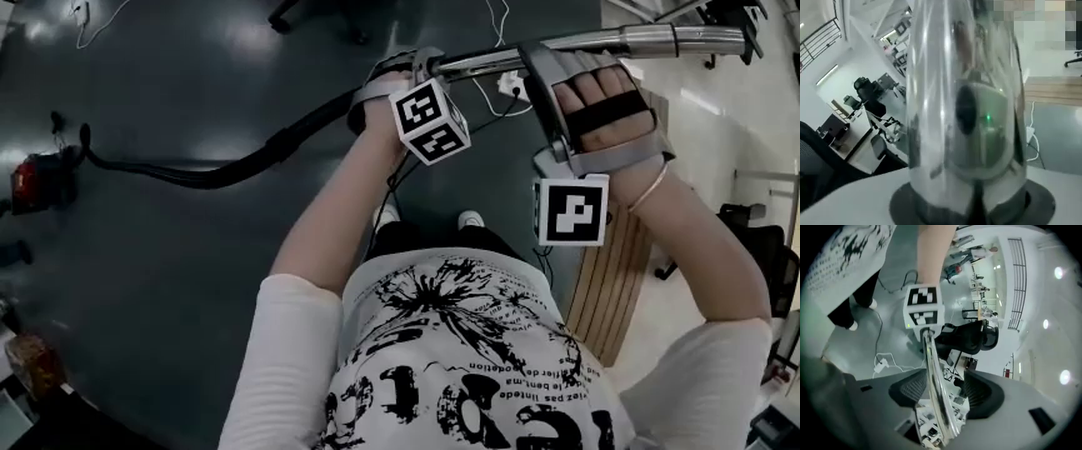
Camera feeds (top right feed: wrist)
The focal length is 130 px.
From where the camera sits, does pixel <1021, 56> lie nearer than pixel <1027, 111>? no
Of pixel <900, 81> and pixel <860, 86>, which has the smaller depth? Reply in plain English. I'd say pixel <860, 86>.
I'd like to know the distance between pixel <900, 81> and pixel <860, 86>. Report lengths in centimetres. Reply in plain English. roughly 101 centimetres
